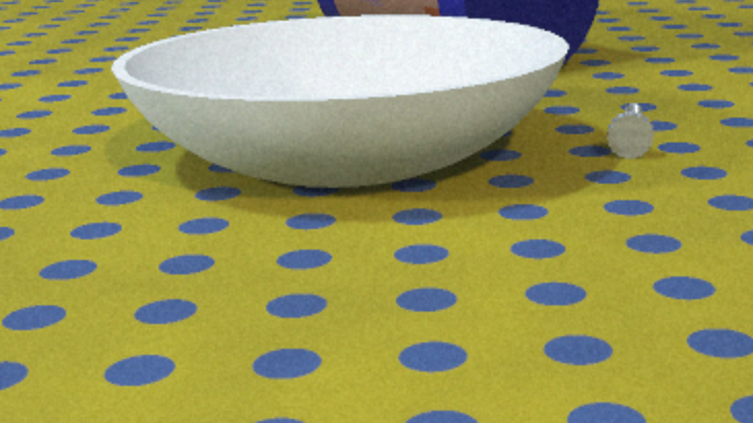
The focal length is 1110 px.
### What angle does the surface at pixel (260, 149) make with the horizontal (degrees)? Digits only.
49

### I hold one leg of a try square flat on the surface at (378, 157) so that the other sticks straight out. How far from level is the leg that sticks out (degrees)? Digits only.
47

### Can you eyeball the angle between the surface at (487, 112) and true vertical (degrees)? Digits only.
32

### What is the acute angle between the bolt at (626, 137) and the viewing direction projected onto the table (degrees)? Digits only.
15

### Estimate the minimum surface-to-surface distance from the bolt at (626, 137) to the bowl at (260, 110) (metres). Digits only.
0.02

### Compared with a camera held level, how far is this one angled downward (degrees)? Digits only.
18

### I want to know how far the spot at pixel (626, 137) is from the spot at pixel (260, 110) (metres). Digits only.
0.10

